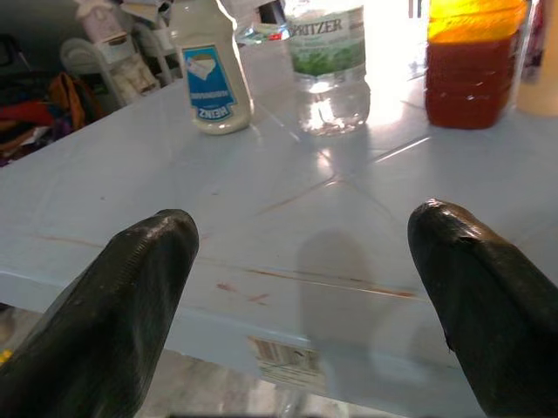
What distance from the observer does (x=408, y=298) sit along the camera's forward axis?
15.2 centimetres

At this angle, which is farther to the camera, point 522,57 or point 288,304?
point 522,57

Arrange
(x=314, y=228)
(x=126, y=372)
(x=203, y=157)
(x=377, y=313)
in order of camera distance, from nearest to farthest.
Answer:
(x=126, y=372), (x=377, y=313), (x=314, y=228), (x=203, y=157)

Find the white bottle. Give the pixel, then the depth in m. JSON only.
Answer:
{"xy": [213, 78], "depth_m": 0.323}

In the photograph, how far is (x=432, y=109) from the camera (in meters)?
0.275

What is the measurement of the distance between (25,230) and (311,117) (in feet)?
0.788

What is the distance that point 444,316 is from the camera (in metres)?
0.082

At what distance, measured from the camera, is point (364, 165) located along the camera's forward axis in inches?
9.90

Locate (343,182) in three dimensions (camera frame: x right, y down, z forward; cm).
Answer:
(4.2, -1.7, 23.8)

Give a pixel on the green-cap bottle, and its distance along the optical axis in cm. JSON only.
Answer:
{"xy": [330, 61], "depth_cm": 27.0}

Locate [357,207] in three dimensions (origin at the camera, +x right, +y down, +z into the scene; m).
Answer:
(0.045, 0.000, 0.211)

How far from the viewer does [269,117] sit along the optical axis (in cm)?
37.4

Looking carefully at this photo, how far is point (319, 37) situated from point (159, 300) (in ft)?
0.781

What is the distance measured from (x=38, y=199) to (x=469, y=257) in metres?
0.349

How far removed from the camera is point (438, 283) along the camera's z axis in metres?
0.083

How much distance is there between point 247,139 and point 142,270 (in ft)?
0.904

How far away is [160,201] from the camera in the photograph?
265 millimetres

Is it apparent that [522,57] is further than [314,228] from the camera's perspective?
Yes

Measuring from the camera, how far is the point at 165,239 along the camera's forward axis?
0.082 m
